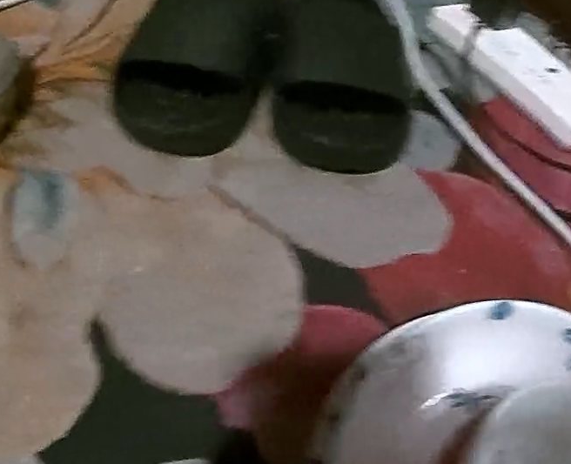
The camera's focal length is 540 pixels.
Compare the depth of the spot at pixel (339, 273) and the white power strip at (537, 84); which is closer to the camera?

The spot at pixel (339, 273).

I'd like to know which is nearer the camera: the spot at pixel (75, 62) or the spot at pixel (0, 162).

The spot at pixel (0, 162).

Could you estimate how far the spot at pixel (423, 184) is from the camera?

34.5 cm.

